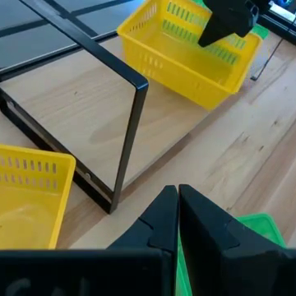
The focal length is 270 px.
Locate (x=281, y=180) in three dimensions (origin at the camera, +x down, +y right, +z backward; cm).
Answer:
(4.7, 19.3, -37.9)

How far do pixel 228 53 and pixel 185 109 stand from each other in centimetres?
11.0

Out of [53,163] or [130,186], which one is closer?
[53,163]

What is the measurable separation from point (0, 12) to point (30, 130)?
7.015ft

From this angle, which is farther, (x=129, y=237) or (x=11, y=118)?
(x=11, y=118)

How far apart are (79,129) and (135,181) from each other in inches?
3.57

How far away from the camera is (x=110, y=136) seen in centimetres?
30.4

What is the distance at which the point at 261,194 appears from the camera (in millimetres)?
356

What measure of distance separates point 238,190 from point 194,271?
0.294m

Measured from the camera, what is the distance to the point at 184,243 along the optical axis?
90 mm

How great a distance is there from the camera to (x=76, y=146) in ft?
0.940

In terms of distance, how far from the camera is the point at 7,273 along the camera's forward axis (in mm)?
36

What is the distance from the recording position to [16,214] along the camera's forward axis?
10.63 inches

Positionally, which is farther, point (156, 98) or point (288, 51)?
point (288, 51)

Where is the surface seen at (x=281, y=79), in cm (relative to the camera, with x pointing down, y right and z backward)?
(-14.4, 28.1, -55.3)

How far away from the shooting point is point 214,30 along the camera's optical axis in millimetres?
347

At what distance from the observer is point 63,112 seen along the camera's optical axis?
0.312m
